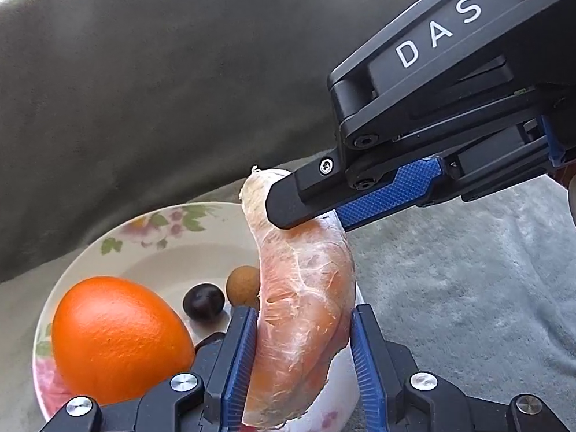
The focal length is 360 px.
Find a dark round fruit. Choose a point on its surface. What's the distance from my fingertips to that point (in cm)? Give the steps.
Where the fingertips would meet: at (303, 316), depth ≈ 13.1 cm
Dark round fruit: at (202, 302), depth ≈ 18.5 cm
Ahead = object depth − fingertip depth = 18.5 − 13.1 = 5.4 cm
Right of the fingertips ≈ -5.5 cm
Down from the fingertips ≈ 0.8 cm
Distance = √(ahead² + right² + down²) = √(5.4² + (-5.5)² + 0.8²) = 7.7 cm
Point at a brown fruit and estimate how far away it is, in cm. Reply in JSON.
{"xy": [241, 291], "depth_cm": 19.1}
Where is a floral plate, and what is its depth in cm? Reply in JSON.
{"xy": [170, 249], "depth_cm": 21.7}
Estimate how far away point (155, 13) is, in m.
0.200
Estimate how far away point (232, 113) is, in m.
0.286
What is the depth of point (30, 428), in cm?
13.1
